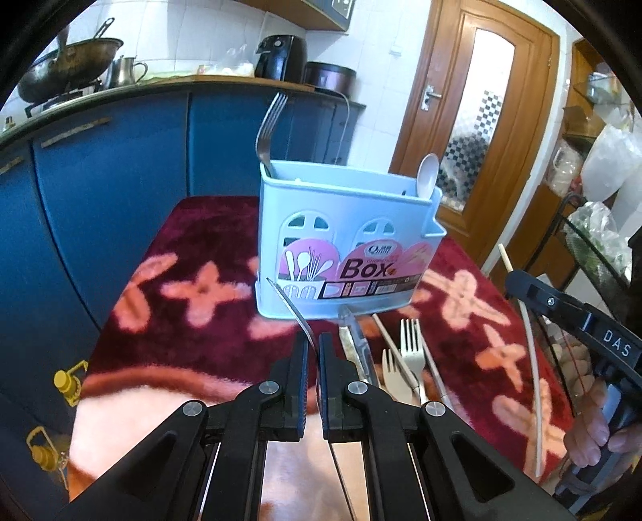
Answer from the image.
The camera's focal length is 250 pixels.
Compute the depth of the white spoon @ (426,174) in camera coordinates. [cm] 23.7
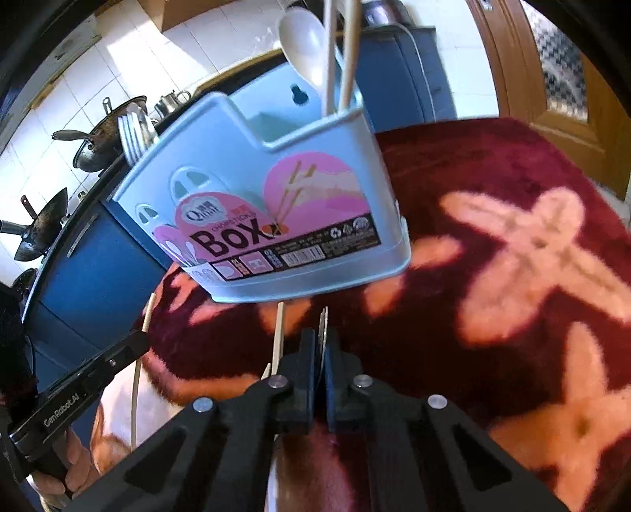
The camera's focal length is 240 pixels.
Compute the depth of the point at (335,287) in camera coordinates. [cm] 16.4
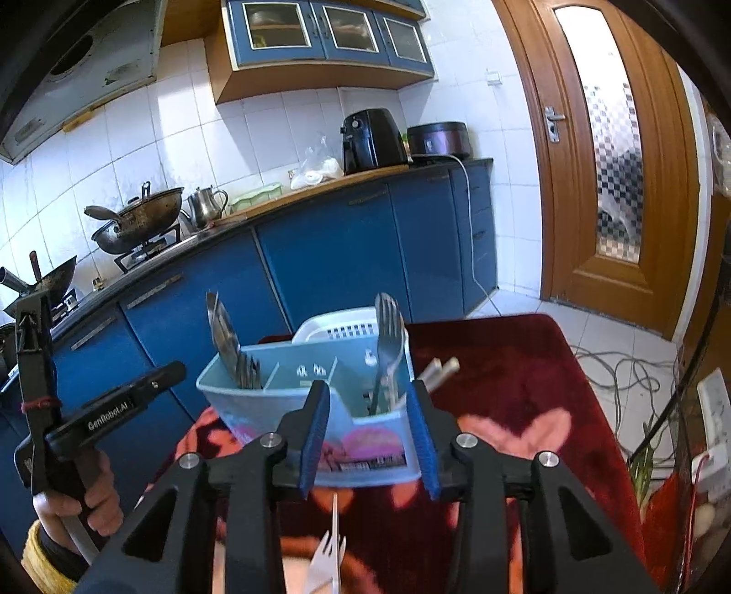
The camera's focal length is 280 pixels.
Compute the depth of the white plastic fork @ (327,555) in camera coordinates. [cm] 17.6
